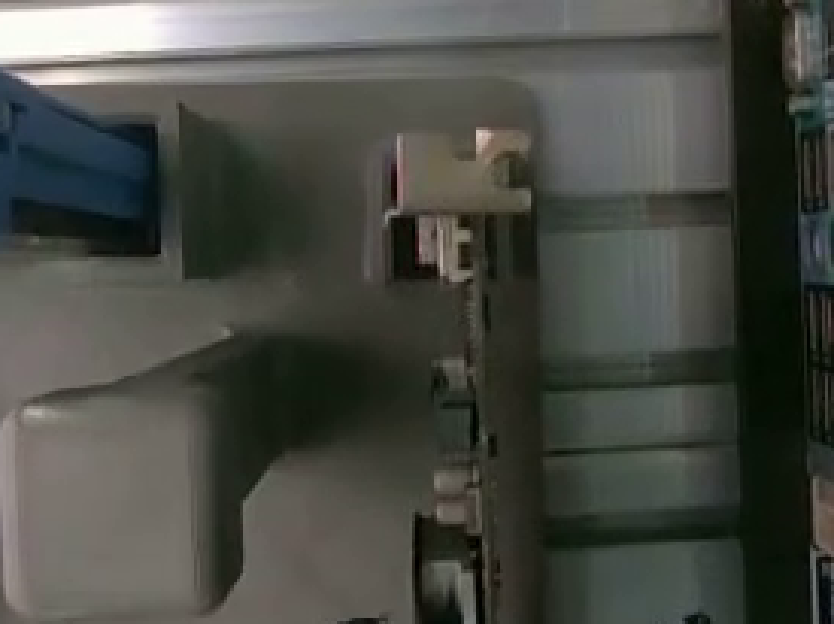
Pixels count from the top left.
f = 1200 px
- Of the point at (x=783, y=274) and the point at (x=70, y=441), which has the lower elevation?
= point at (x=783, y=274)
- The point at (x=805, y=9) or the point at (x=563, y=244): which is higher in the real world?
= point at (x=805, y=9)
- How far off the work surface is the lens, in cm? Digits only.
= 30
